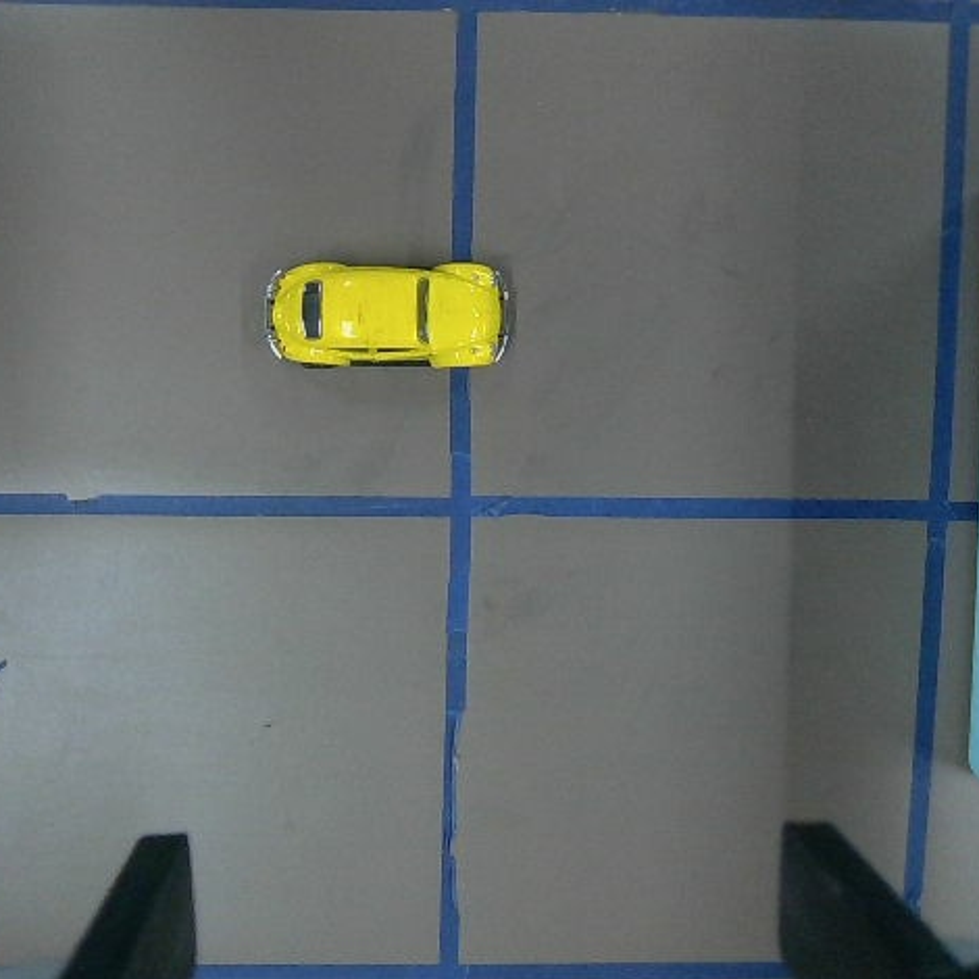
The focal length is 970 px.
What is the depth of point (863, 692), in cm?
48.7
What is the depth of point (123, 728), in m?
0.480
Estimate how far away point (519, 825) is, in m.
0.489
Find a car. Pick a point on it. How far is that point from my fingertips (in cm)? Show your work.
Where the fingertips would meet: pixel (479, 848), depth ≈ 16.0 cm
Car: pixel (332, 313), depth ≈ 43.2 cm
Forward = object depth - fingertip depth = 43.2 - 16.0 = 27.2 cm
Right of the fingertips ≈ -4.6 cm
Down from the fingertips ≈ -14.1 cm
Straight-line distance = √(forward² + right² + down²) = √(27.2² + (-4.6)² + (-14.1)²) = 31.0 cm
